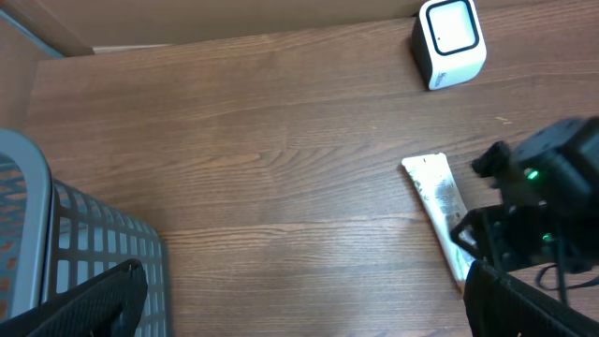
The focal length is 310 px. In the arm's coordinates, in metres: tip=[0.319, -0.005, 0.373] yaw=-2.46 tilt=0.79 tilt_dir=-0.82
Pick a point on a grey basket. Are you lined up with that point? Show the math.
Grey basket: at (69, 237)
Where the gripper would land if lowered straight down: (319, 274)
Offset right in the picture ≈ -0.219 m
Offset up in the picture ≈ 0.030 m
Picture right, in the arm's axes = (cos(yaw), sin(yaw)) = (cos(-2.46), sin(-2.46)) = (-0.777, -0.630)
Picture up, in the arm's axes = (-sin(yaw), cos(yaw)) = (0.630, -0.777)
Move = offset right × picture right + offset up × picture up = -0.219 × (-0.777, -0.630) + 0.030 × (0.630, -0.777) = (0.189, 0.115) m
New position = tip + move = (0.319, -0.005) + (0.189, 0.115) = (0.508, 0.110) m
Distance to move = √(0.189² + 0.115²) = 0.221 m
Lined up (within 0.02 m)? 0.221 ≥ 0.02, so no
